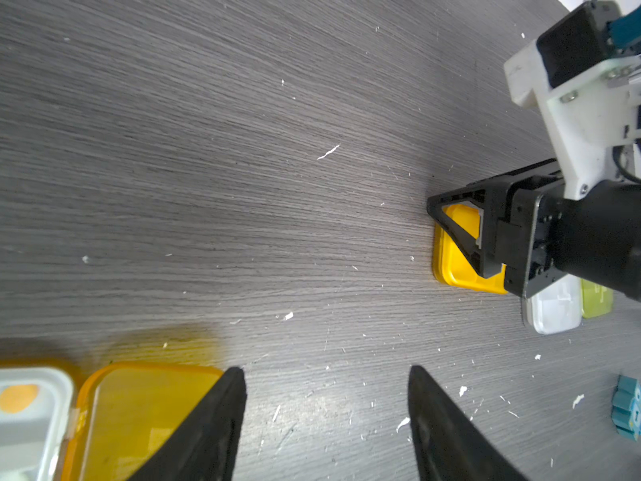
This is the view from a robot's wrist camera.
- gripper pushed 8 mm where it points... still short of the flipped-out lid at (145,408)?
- Yes.
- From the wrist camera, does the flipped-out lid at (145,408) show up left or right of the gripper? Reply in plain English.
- Measured against the claw, the flipped-out lid at (145,408) lies left.
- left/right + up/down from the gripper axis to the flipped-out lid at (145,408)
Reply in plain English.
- In the tool frame, pointing the fingers straight at the flipped-out lid at (145,408) calls for a shift of 87 mm left and 46 mm down.
